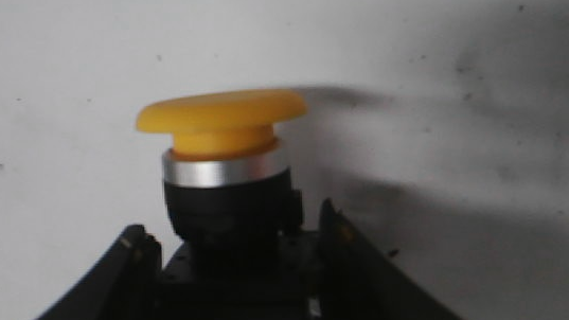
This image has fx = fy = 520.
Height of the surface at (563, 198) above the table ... 0 millimetres.
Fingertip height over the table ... 38 millimetres.
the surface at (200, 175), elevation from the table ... 45 millimetres.
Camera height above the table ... 139 millimetres.
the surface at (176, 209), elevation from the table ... 44 millimetres.
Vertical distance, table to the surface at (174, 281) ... 50 millimetres.
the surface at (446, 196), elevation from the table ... 0 millimetres.
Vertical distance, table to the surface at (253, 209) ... 40 millimetres.
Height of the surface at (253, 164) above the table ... 39 millimetres.
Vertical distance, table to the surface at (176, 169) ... 44 millimetres.
